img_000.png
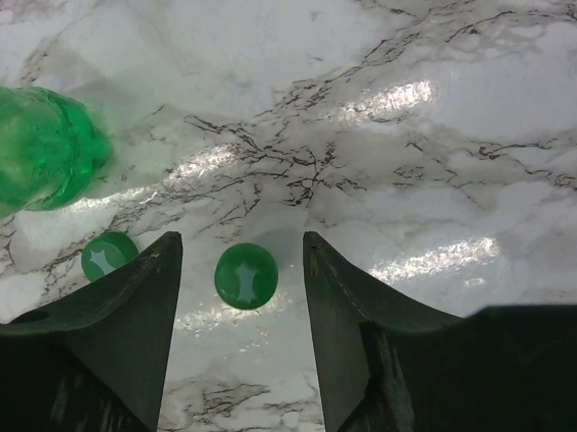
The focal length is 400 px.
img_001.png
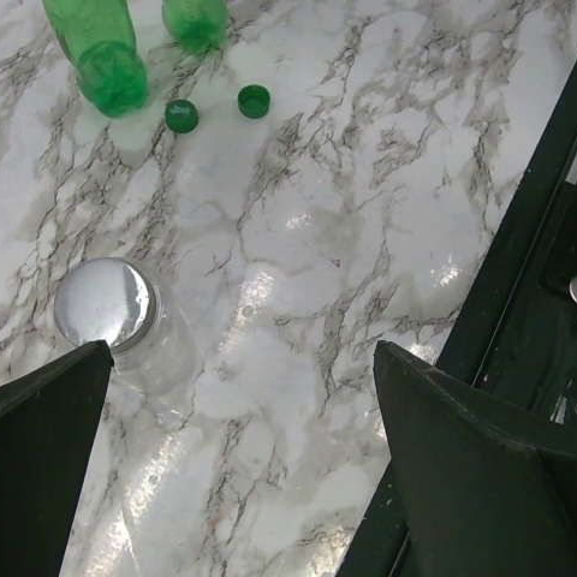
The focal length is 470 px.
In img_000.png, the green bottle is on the left.
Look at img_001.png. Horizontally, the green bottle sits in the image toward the left.
